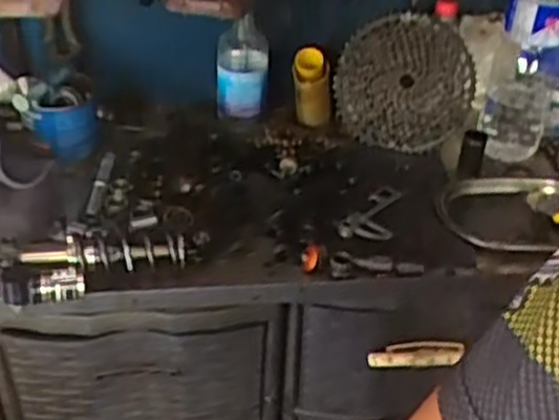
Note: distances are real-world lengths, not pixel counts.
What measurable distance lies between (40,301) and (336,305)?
32.1cm

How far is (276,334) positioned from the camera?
92.5cm

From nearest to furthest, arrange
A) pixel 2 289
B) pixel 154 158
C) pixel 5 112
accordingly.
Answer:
1. pixel 2 289
2. pixel 154 158
3. pixel 5 112

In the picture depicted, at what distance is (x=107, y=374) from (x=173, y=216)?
0.663 feet

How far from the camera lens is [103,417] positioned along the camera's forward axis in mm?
969

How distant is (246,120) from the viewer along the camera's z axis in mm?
1143

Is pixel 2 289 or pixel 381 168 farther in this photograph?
pixel 381 168

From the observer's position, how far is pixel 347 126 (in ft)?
3.695

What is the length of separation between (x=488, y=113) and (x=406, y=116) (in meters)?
0.122

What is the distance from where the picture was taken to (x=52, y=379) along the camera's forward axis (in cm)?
93.1

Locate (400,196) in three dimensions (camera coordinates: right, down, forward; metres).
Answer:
(0.153, -0.017, 0.996)

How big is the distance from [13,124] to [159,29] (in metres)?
0.331

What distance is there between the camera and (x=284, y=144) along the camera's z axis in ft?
3.573

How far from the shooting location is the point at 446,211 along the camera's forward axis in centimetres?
97.3

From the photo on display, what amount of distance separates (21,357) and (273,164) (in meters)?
0.403

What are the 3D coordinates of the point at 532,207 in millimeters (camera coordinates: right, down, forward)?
(317, -3, 981)

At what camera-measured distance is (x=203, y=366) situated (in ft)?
3.047

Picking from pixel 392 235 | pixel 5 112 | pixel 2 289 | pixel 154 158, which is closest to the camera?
pixel 2 289

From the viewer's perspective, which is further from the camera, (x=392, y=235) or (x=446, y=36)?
(x=446, y=36)

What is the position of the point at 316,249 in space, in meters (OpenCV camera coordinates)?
(0.041, 0.044, 0.879)

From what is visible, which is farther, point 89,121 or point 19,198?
point 89,121

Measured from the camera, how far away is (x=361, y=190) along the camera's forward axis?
1012 millimetres

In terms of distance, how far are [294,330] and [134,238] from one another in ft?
0.704
